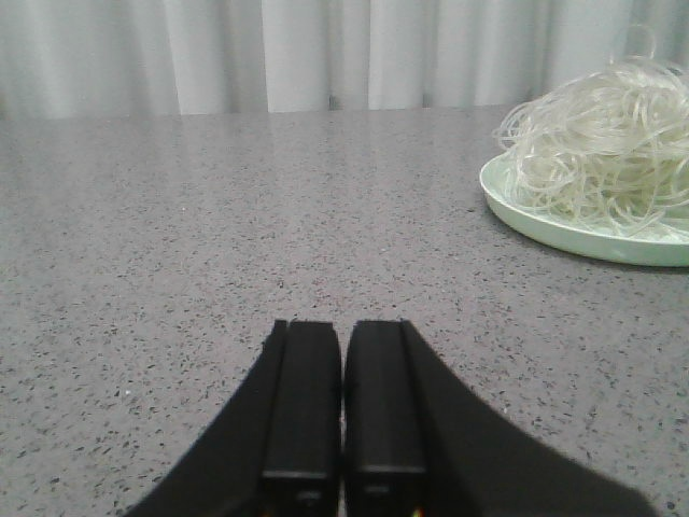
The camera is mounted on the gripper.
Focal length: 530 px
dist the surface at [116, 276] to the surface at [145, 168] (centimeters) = 20.6
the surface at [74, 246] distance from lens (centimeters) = 34.7
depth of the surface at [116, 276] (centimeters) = 31.0
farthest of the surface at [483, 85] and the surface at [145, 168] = surface at [483, 85]
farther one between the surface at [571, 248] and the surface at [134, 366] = surface at [571, 248]
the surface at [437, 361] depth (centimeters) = 9.6
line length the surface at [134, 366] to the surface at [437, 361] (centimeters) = 18.1
